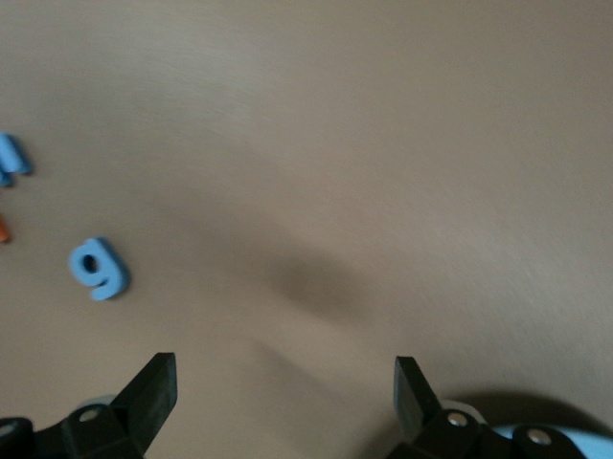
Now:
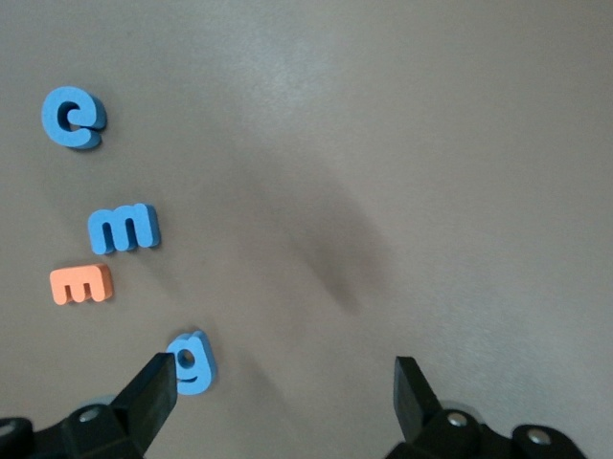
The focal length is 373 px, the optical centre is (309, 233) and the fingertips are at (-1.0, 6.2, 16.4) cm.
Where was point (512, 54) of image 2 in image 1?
out of view
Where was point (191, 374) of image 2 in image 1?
[99, 278]
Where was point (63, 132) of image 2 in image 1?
out of view
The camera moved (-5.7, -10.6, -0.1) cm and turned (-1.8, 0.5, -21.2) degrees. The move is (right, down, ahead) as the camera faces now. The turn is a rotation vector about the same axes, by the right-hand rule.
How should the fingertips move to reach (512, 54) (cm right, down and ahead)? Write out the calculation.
In image 1: out of view, so can't triangulate
Estimated depth ≈ 18.1 cm
Right of the camera ≈ 10.0 cm
Down from the camera ≈ -8.9 cm
Offset = (right, down, depth) - fingertips = (10.0, -8.9, 18.1) - (-1.0, 6.2, 16.4) = (11.0, -15.1, 1.7) cm
Would the fingertips close on that exact spot? no
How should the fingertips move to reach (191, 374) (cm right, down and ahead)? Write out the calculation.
In image 1: (99, 278)
Lens distortion: small
Corrected for the turn = (99, 278) rotated by (1.8, -0.5, 21.2) degrees = (95, 187)
Shift in y = 187 - 374 = -187 px
Pixels from centre = 187 - 233 = -46 px
Depth = (focal length × move down - pixels from centre × move ahead) / shift = (373 × (-10.6) - (-46) × (-0.1)) / (-187) = (-3953.8 - 4.6) / (-187) = -3958.4 / (-187) = 21.2 cm
Right of the camera ≈ -6.8 cm
Down from the camera ≈ 8.1 cm
Offset = (right, down, depth) - fingertips = (-6.8, 8.1, 21.2) - (-1.0, 6.2, 16.4) = (-5.8, 1.9, 4.8) cm
Would the fingertips close on that exact spot? no
